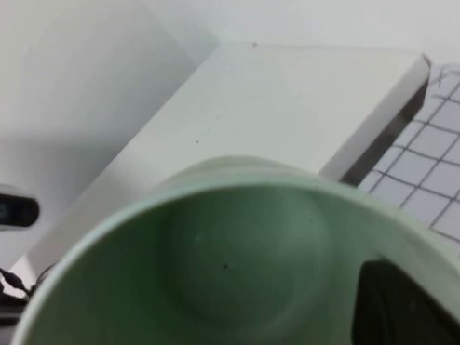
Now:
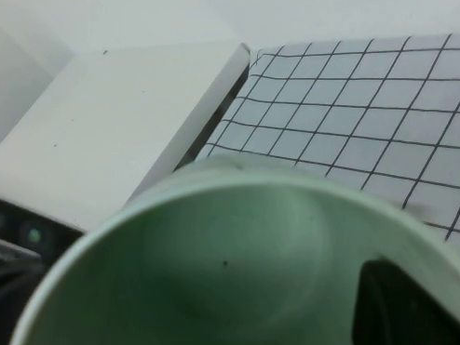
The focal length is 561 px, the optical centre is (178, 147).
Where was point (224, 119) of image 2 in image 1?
[397, 145]
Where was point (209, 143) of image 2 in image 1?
[377, 171]
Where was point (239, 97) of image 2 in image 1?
[417, 120]
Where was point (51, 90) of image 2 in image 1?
[194, 79]
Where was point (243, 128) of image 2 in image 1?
[422, 160]
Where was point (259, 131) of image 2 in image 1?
[442, 167]
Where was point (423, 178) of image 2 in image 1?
out of view
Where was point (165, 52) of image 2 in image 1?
[326, 54]
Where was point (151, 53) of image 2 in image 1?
[309, 53]
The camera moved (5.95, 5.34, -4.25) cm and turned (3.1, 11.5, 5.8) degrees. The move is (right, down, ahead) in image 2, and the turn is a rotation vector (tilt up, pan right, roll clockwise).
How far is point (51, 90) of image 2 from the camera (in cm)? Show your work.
Same point in image 1: (194, 79)
Lens distortion: small
Without the rotation = (194, 79) rotated by (-3.1, -11.5, -5.8) degrees = (75, 113)
Parallax in x = 75 - 51 = 24 px
Pixels from centre = 75 - 178 = -103 px
Depth = (focal length · move right - pixels from centre · move ahead) / parallax = (561 · 5.95 - (-103) · (-4.25)) / 24 = (3337.95 - 437.75) / 24 = 2900.2 / 24 = 120.8 cm
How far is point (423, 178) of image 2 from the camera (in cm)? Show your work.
Same point in image 1: out of view, so can't triangulate
Depth ≈ 50.5 cm
